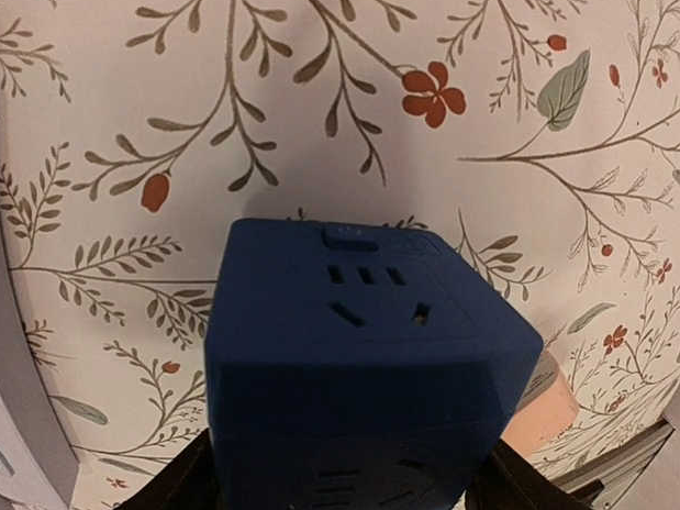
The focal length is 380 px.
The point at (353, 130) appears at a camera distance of 9.5 cm.
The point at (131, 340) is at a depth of 10.8 cm.
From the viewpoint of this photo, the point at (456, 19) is 8.6 cm away.
